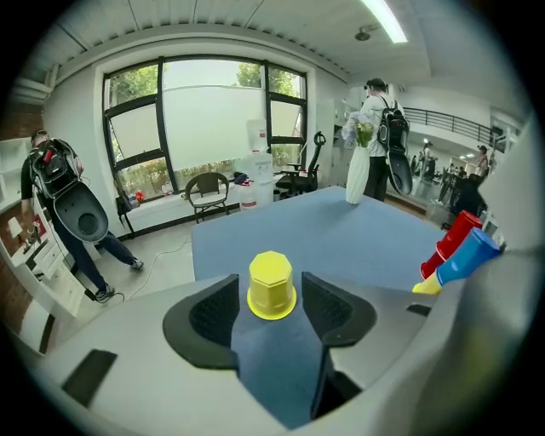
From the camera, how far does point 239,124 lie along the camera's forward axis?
6.119 ft

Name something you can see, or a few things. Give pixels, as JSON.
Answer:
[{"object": "ceiling strip light", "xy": [386, 20]}]

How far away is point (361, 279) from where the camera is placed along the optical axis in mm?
190

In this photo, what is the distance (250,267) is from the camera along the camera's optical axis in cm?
14.7

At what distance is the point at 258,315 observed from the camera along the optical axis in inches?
6.07

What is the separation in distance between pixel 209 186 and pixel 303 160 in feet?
6.869

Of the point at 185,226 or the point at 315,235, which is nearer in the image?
the point at 315,235

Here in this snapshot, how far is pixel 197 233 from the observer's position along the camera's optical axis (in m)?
0.328

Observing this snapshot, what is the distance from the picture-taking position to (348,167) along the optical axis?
2.518 m

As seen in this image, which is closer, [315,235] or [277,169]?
[315,235]

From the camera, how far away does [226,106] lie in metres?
1.639

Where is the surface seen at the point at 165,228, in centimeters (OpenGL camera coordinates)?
(-159.1, -23.1, -163.0)

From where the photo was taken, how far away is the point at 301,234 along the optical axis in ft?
1.040

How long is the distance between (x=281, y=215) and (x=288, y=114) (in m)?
2.710

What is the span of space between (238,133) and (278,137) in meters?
0.783

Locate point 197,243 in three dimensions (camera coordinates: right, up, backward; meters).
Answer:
(-0.183, -0.076, -0.292)

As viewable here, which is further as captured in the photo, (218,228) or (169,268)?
(169,268)

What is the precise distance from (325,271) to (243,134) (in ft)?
7.701
